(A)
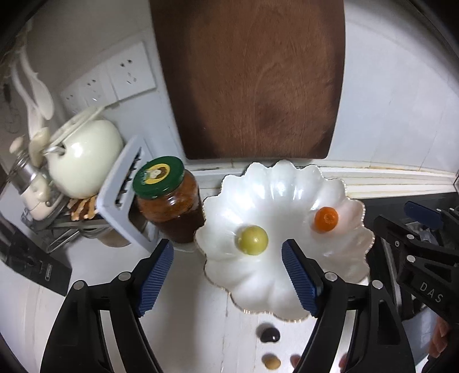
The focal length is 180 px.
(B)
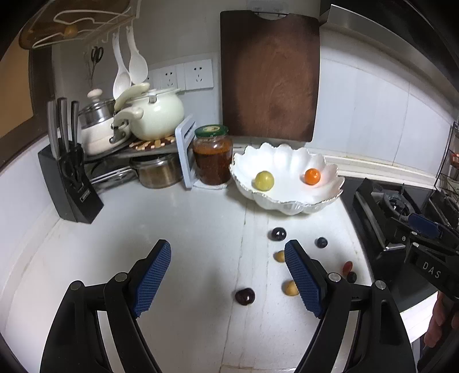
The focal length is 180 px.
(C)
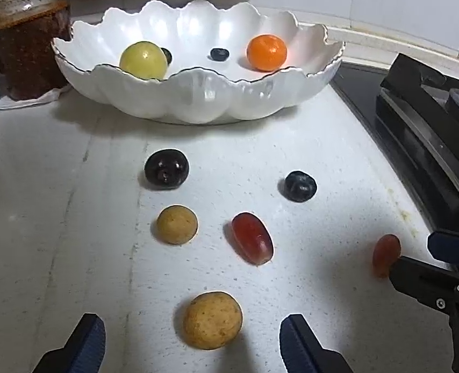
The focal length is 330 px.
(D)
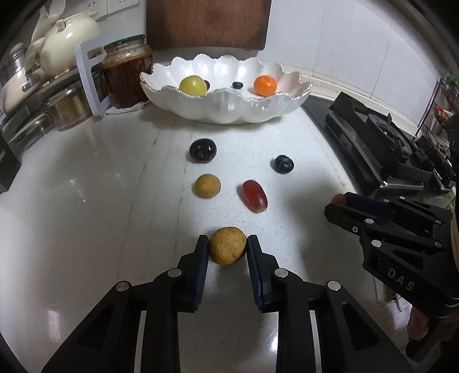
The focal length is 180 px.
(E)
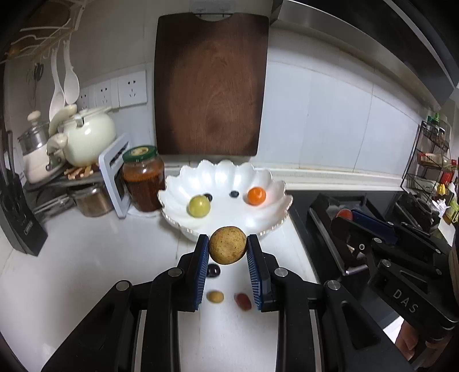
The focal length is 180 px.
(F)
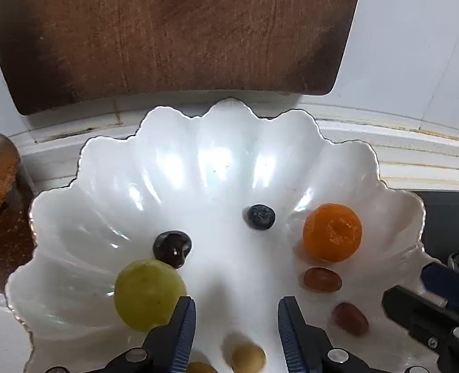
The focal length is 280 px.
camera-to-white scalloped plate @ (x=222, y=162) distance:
0.244 m
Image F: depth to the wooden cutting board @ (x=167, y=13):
0.154 m
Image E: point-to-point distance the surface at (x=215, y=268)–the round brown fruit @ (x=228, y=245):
0.183 m
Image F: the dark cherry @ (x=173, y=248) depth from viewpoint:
0.186 m
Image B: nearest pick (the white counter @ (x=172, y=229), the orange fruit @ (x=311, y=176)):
the white counter
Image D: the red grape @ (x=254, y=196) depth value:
0.150 m
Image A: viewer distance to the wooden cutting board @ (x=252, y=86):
0.212 m
